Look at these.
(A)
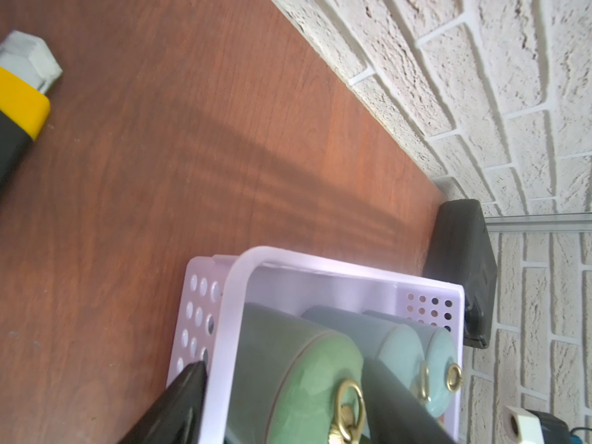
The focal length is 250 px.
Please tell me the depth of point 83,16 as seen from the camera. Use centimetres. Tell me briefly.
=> Estimated at 13.2cm.
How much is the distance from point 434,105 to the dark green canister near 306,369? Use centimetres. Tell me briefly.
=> Looks like 36.0cm.
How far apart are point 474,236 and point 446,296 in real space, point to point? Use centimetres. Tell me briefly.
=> Around 19.7cm.
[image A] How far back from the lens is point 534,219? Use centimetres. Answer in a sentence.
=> Point 534,219 sits about 61.2cm away.
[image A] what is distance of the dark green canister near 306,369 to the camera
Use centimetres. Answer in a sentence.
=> The dark green canister near 306,369 sits about 11.6cm away.
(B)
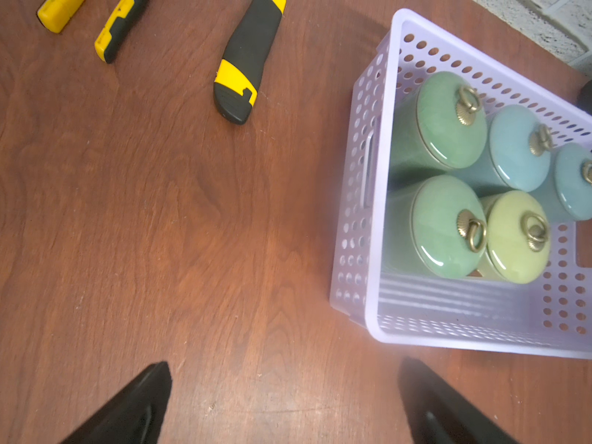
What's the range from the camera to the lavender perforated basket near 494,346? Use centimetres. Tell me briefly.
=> Close to 20.8cm.
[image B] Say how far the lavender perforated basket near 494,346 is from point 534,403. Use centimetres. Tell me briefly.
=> Roughly 24.8cm in a straight line.
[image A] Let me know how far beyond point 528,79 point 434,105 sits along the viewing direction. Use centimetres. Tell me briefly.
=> Roughly 5.3cm farther from the camera.
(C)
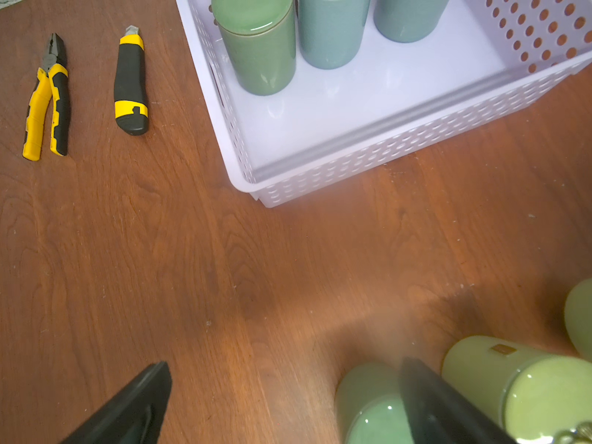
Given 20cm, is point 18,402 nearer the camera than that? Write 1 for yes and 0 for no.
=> 0
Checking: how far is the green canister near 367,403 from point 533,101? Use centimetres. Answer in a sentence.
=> I'd say 32.0cm.
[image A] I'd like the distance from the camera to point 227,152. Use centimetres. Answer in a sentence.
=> Its depth is about 19.1cm.
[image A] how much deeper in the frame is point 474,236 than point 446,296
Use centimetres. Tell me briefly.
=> Around 13.8cm, I think.
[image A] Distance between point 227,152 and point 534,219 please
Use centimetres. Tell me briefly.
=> Looks like 75.1cm.
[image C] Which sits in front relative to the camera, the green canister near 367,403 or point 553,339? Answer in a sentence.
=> The green canister near 367,403 is closest.
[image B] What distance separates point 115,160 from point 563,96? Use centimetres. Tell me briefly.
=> ~68.0cm
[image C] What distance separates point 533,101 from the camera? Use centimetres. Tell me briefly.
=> Close to 26.8cm.
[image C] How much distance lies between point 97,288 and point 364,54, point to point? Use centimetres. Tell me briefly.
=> Approximately 41.3cm.
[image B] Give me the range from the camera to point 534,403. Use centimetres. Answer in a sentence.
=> Point 534,403 sits about 34.4cm away.
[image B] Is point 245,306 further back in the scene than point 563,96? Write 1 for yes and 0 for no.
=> 0
